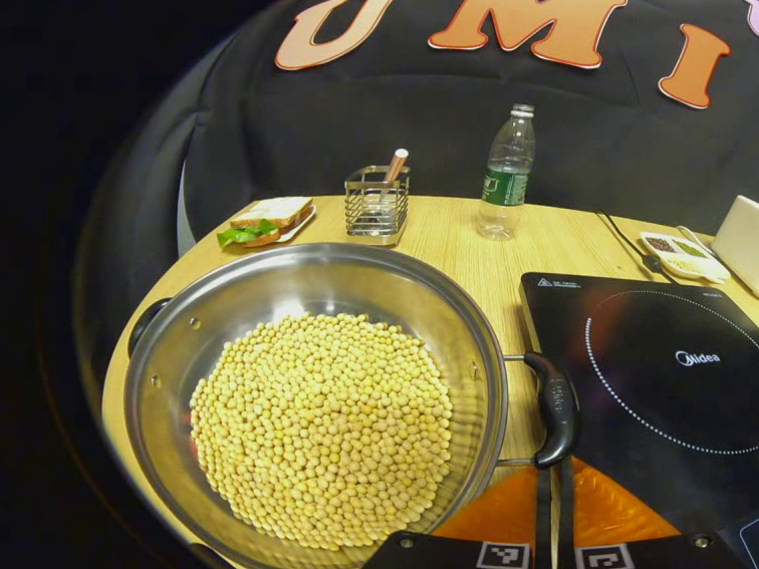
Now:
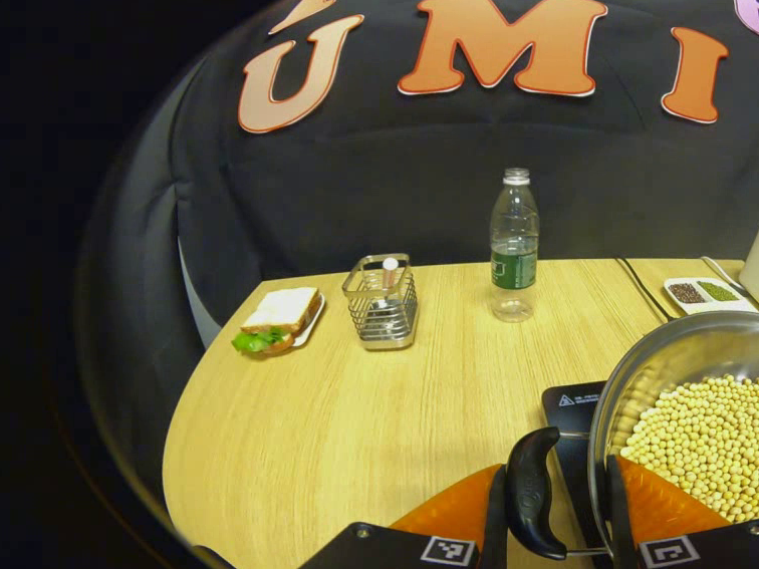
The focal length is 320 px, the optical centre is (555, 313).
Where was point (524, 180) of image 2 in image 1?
[528, 113]
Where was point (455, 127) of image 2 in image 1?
[470, 79]
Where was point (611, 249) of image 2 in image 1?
[593, 206]
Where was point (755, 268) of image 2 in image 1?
[726, 236]
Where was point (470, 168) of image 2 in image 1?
[474, 117]
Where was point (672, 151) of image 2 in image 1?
[662, 126]
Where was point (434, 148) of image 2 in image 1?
[446, 94]
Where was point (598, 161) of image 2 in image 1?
[593, 125]
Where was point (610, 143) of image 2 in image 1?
[607, 111]
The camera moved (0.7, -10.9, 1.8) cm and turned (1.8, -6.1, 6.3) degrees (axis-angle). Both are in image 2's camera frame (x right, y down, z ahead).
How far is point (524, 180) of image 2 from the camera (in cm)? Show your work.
Same point in image 1: (528, 113)
Lens distortion: too large to triangulate
Depth by eye ≈ 36.0 cm
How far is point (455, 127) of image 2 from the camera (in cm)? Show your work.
Same point in image 1: (470, 79)
Lens distortion: too large to triangulate
Depth by eye ≈ 48.3 cm
